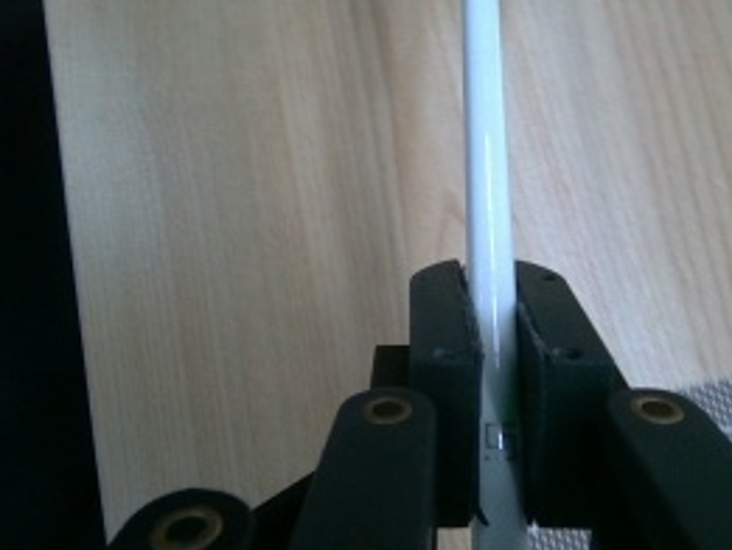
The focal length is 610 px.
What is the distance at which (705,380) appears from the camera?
0.150m

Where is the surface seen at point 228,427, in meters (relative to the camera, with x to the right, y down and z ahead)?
(-0.034, 0.038, 0.156)

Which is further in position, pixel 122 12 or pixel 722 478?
pixel 122 12

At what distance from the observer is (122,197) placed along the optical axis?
169 millimetres

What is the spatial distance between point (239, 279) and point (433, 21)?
90 mm

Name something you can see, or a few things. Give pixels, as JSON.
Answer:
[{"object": "white stick", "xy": [480, 110]}]

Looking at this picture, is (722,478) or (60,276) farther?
(60,276)

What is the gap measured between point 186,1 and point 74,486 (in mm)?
133

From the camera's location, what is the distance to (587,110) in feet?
0.540

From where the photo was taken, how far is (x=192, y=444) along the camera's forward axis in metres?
0.156

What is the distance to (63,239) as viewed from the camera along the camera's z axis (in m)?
0.169

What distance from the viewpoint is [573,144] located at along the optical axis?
0.535 feet

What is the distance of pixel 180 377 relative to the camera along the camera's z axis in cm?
15.9

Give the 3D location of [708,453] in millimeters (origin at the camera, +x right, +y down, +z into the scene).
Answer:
(35, 18, 59)

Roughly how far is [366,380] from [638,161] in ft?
0.311

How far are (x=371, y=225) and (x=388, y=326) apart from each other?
0.089ft

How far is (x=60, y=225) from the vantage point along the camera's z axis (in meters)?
0.169
